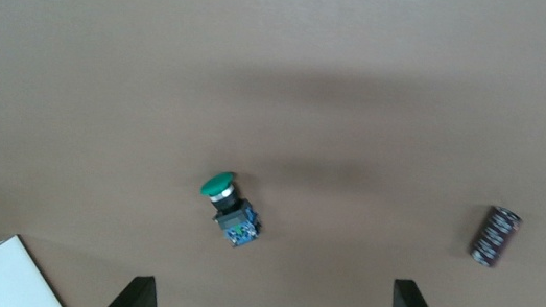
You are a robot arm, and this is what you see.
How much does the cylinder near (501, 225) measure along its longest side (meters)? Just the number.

0.066

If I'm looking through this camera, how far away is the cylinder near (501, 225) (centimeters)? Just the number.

42.7

